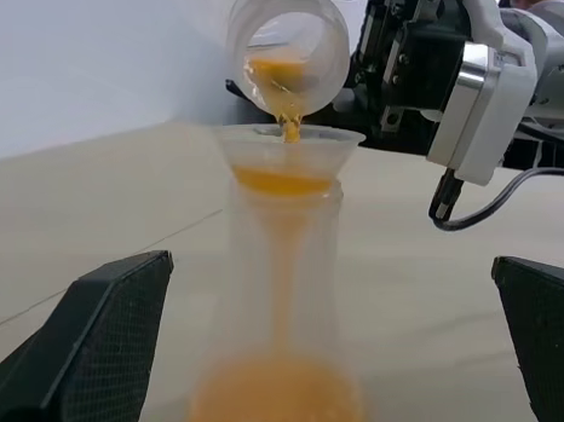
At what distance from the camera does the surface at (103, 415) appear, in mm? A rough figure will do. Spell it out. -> Sixty-seven millimetres.
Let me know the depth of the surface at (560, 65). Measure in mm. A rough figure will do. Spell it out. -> Two hundred thirty-four millimetres.
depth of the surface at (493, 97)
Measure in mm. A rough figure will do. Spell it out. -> One hundred seventy-five millimetres.
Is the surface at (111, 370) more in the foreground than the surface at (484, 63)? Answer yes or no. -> Yes.
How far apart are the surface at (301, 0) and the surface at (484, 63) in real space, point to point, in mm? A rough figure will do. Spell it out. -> Seventy-four millimetres.
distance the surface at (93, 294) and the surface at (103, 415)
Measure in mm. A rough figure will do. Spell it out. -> Eighteen millimetres.
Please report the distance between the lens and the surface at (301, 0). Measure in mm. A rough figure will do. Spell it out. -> One hundred eighty-eight millimetres.
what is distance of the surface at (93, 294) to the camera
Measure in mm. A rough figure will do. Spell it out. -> Seventy-three millimetres.
